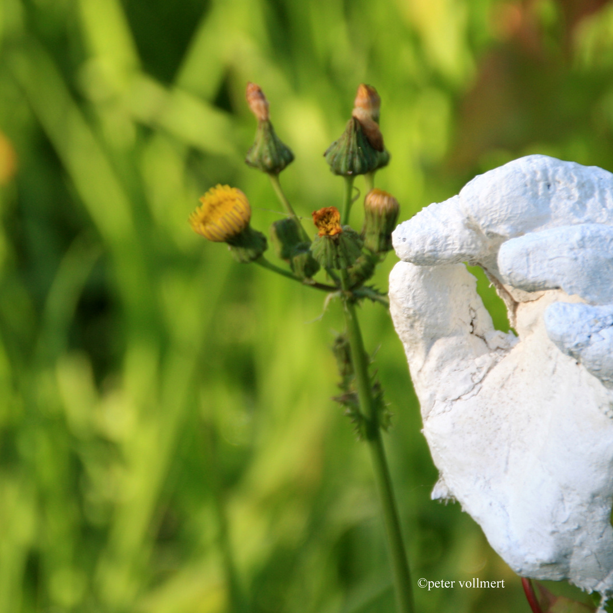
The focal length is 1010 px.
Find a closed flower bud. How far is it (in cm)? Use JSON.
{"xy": [265, 137], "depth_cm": 22.4}
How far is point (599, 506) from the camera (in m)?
0.184
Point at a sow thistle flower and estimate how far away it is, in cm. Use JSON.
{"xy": [360, 139], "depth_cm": 21.4}
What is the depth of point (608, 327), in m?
0.172
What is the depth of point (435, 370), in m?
0.203
